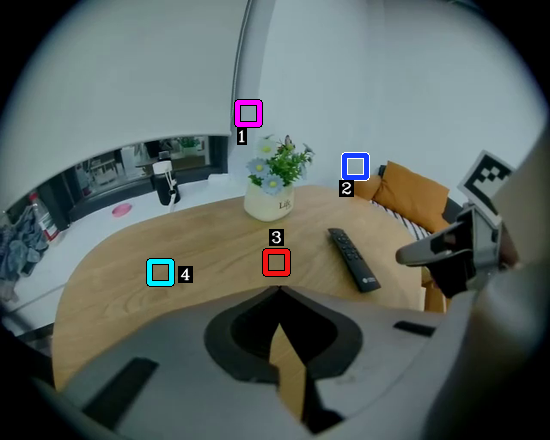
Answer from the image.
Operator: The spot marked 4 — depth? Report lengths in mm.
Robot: 150 mm
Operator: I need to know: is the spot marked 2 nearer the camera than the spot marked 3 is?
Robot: Nope
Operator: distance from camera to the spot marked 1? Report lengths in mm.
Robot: 406 mm
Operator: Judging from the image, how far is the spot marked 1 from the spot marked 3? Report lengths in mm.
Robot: 528 mm
